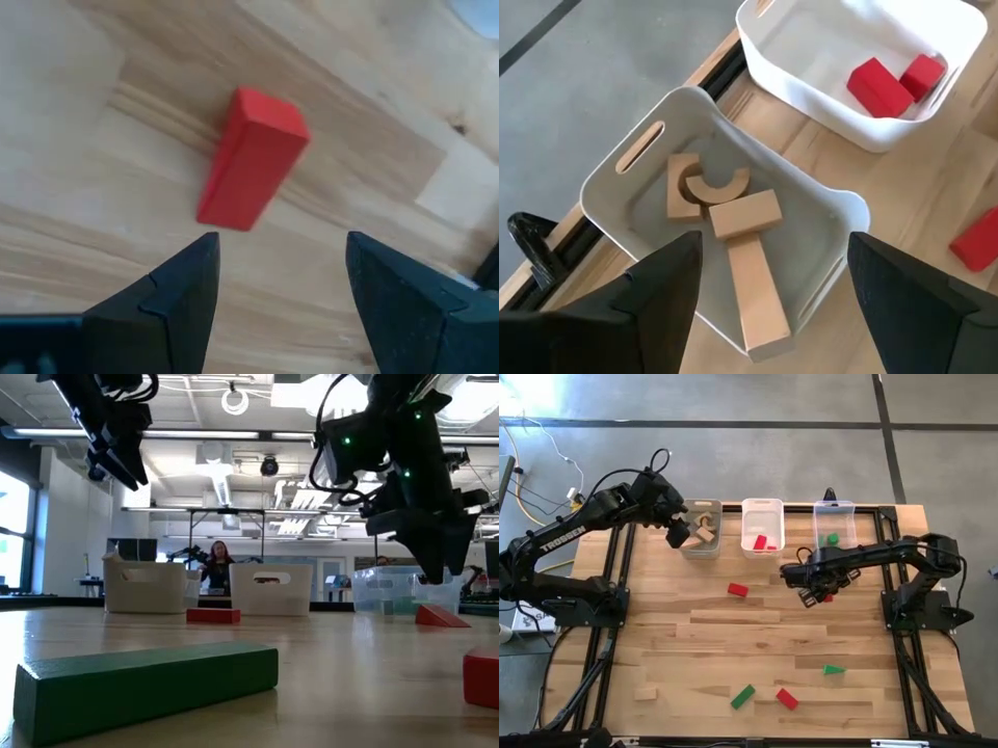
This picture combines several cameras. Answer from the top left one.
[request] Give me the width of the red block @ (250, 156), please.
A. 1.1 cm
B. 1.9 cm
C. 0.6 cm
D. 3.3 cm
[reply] D. 3.3 cm
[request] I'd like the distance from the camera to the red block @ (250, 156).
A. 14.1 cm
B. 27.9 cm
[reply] A. 14.1 cm
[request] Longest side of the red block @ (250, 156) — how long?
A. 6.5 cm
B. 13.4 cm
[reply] A. 6.5 cm
